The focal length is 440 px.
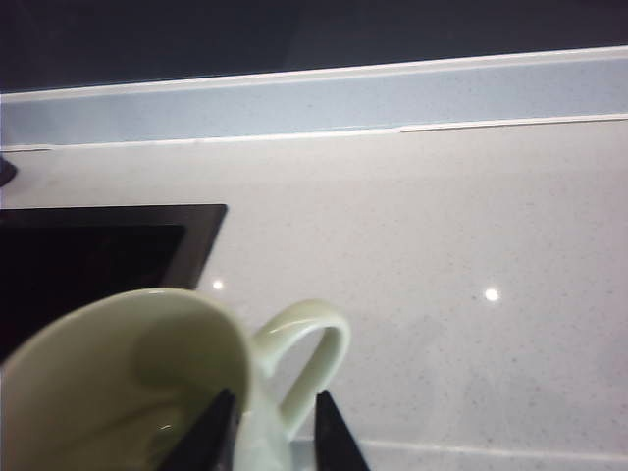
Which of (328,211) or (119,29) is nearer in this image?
(328,211)

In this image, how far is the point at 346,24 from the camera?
37.0 centimetres

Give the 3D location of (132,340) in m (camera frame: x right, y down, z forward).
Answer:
(-0.071, 0.041, 0.170)

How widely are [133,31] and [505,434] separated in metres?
0.412

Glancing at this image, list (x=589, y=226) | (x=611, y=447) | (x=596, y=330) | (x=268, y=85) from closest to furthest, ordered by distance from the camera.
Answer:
(x=611, y=447), (x=596, y=330), (x=589, y=226), (x=268, y=85)

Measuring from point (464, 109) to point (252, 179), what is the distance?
19.1 centimetres

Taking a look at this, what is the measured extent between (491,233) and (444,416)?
0.433 feet

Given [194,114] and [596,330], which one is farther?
[194,114]

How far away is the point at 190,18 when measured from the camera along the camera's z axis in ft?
1.252

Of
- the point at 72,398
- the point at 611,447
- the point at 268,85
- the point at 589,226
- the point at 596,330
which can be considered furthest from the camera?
the point at 268,85

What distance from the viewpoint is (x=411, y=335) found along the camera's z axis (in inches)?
9.64

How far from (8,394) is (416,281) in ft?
0.676

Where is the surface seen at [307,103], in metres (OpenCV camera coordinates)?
(-0.011, -0.117, 0.399)

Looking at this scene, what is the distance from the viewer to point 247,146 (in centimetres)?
41.8

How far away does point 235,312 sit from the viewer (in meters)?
0.272

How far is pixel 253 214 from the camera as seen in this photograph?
341mm

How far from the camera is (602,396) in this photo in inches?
8.16

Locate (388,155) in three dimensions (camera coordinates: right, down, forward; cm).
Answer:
(5.8, -6.7, 37.9)

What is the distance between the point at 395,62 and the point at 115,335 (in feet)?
1.055

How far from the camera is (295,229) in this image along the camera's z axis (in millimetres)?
322

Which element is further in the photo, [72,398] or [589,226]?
[589,226]

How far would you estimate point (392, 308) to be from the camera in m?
0.260

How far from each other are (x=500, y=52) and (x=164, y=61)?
29.5 centimetres
